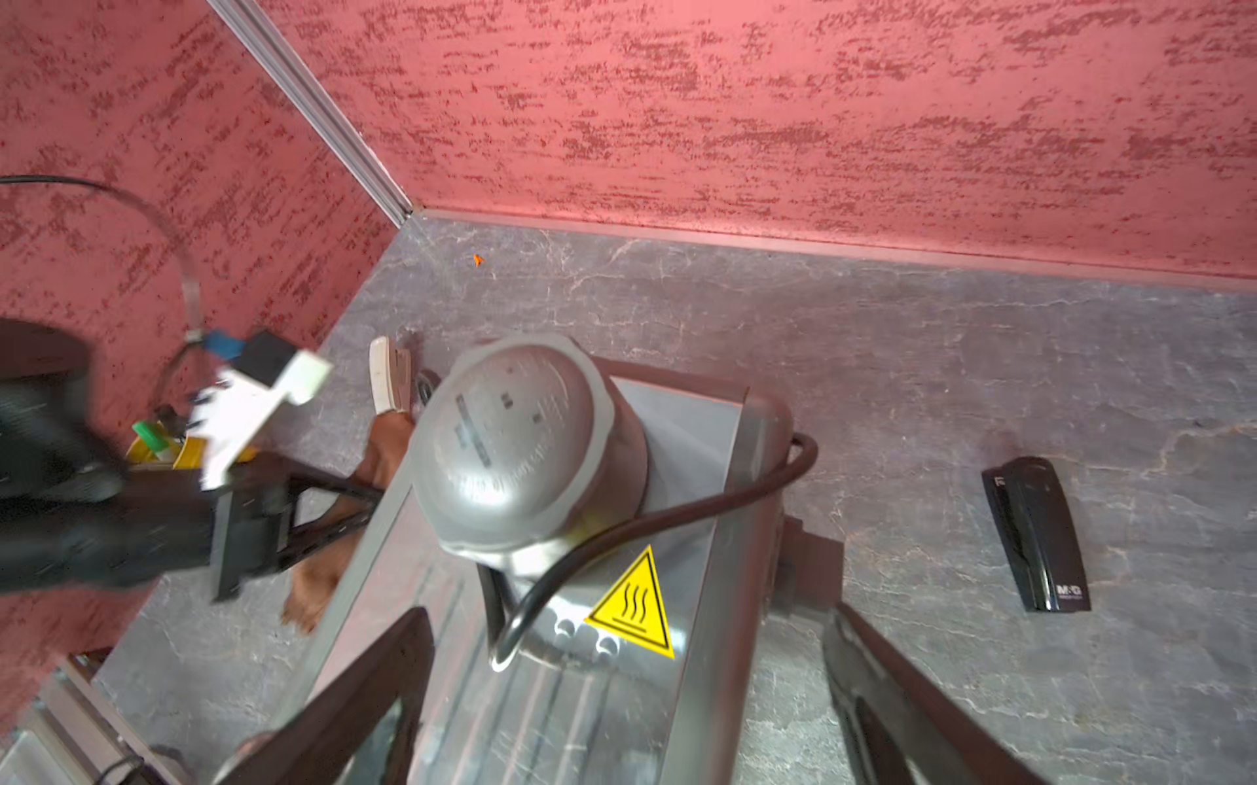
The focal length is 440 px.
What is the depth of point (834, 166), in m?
0.46
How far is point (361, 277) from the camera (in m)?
0.79
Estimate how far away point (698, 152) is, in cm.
50.7
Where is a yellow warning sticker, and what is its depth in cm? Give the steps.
Pixel: (630, 614)
Opposite edges: (586, 618), (662, 601)
Size in the image = √((662 − 586)² + (618 − 601)²) = 78 px
Actual size ≈ 2.7 cm
Distance = focal length × actual size ÷ size in the image = 440 × 2.7 ÷ 78 = 15.2 cm
